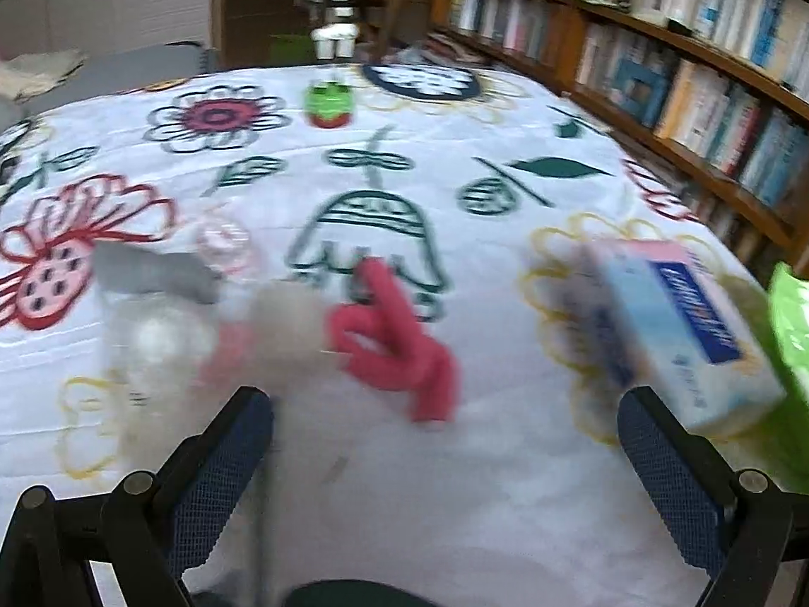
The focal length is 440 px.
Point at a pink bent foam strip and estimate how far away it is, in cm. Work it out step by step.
Location: (400, 344)
Endpoints: (352, 376), (423, 327)
Apparent size = √((423 - 352)² + (376 - 327)²) = 86 px
Physical size ≈ 4.1 cm
Depth = focal length × physical size / apparent size = 440 × 4.1 / 86 = 21.0 cm
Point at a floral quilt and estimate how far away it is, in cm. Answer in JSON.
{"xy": [516, 510], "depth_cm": 16.8}
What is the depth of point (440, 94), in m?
0.48
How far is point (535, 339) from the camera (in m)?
0.24
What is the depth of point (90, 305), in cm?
19.4
